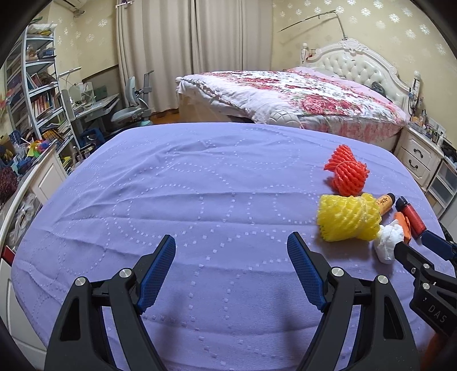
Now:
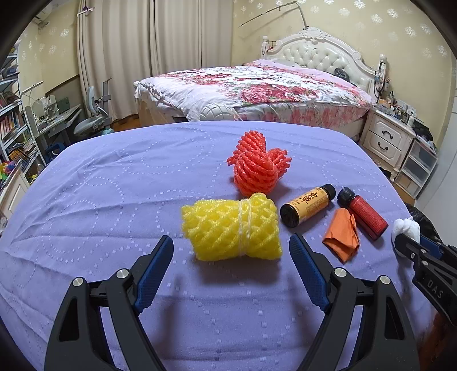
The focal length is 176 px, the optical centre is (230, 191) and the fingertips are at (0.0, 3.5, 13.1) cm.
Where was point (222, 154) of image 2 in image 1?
[310, 159]
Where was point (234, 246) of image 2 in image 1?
[357, 227]
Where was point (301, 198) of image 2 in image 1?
[379, 201]
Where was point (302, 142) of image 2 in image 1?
[365, 157]
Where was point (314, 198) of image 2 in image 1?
[385, 202]
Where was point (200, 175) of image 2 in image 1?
[298, 175]
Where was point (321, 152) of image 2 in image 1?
[377, 167]
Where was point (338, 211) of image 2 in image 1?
[396, 214]
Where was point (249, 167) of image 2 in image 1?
[351, 174]
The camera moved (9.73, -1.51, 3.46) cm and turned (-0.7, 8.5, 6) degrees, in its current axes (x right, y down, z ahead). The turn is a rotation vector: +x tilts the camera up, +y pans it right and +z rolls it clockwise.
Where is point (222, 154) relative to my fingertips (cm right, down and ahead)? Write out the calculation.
Match in image 1: (310, 159)
Lens distortion: too large to triangulate
Depth ≈ 25.0 cm
Right of the camera ≈ -1.2 cm
Down from the camera ≈ -5.5 cm
Offset = (right, down, depth) - fingertips = (-1.2, -5.5, 25.0) - (0.0, 3.5, 13.1) = (-1.2, -9.0, 11.9) cm
If I closed now, would that point be between the fingertips? no
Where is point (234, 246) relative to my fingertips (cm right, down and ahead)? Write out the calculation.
Match in image 1: (357, 227)
Lens distortion: too large to triangulate
Depth ≈ 11.1 cm
Right of the camera = (x - centre x) · depth / focal length = (234 - 230) · 11.1 / 176 = 0.3 cm
Down from the camera = (y - centre y) · depth / focal length = (246 - 191) · 11.1 / 176 = 3.5 cm
Offset = (right, down, depth) - fingertips = (0.3, 3.5, 11.1) - (0.0, 3.5, 13.1) = (0.3, 0.0, -2.0) cm
If I closed now, would that point be between the fingertips? yes
